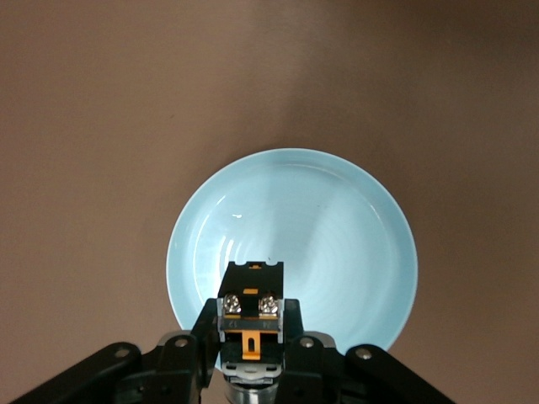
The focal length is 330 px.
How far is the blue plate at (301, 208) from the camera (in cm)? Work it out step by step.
True span ~ 18.1 cm
Opposite edges: (174, 228), (416, 264)
Span in the image = sqrt((416 - 174)**2 + (264 - 228)**2) = 245 px
Depth = focal length * true span / span in the image = 330 * 18.1 / 245 = 24.4 cm
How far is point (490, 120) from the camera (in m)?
0.247
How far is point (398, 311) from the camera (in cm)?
24.6
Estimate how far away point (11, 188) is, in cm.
25.7
